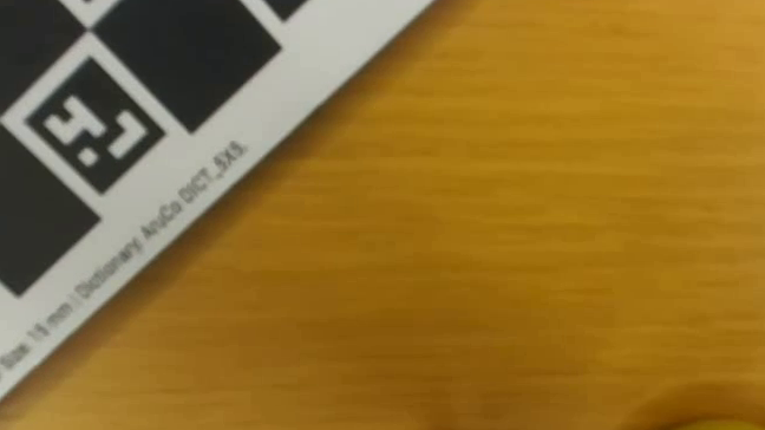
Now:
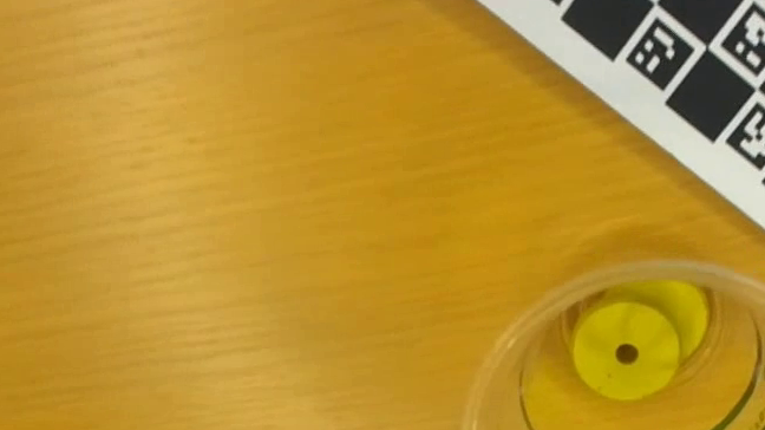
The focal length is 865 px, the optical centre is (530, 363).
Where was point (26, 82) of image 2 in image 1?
out of view
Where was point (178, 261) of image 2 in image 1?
out of view
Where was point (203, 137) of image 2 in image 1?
out of view
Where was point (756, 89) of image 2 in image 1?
out of view
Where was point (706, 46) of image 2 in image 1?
out of view
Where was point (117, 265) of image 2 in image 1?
out of view
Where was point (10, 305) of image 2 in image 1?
out of view
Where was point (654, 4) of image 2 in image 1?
out of view
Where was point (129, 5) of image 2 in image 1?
out of view
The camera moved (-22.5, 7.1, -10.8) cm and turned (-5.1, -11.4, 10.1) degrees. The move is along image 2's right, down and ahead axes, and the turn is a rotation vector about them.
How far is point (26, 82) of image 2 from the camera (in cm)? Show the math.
Same point in image 1: out of view, so can't triangulate
Estimated depth ≈ 29.5 cm
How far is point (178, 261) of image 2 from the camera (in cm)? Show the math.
Same point in image 1: out of view, so can't triangulate
Estimated depth ≈ 31.6 cm
